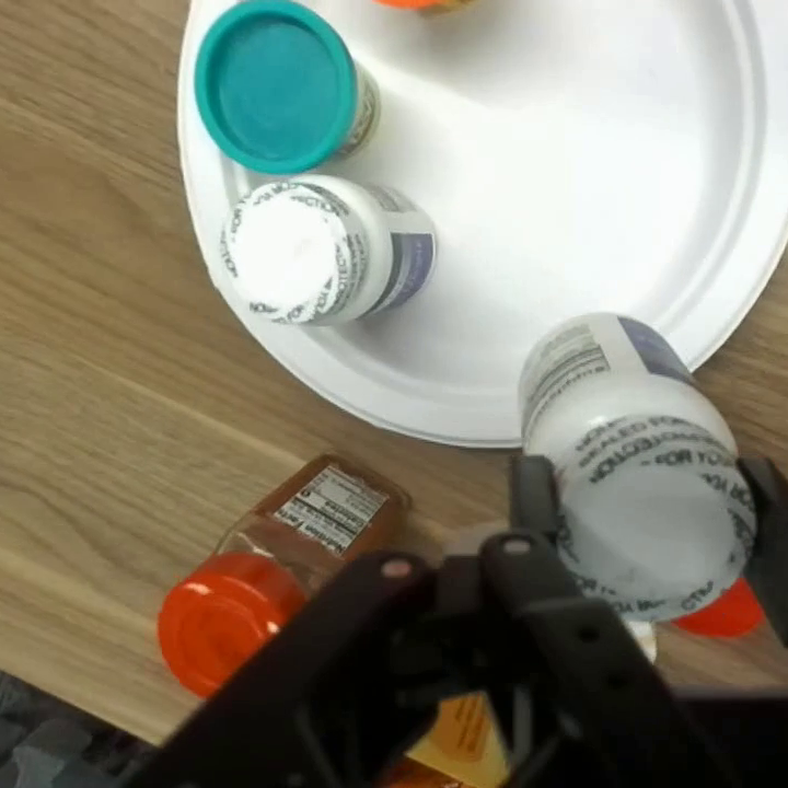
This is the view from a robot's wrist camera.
Out of the white bottle at (633,436) and the stained white cap at (292,236), closest to the camera is the white bottle.
The stained white cap at (292,236) measures 4.1 cm across.
